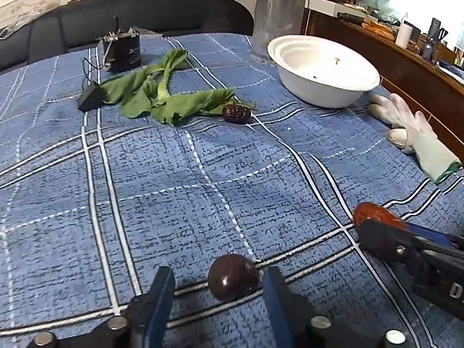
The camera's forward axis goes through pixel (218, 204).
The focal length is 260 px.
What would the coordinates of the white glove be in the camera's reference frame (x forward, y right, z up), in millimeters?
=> (228, 233, 82)
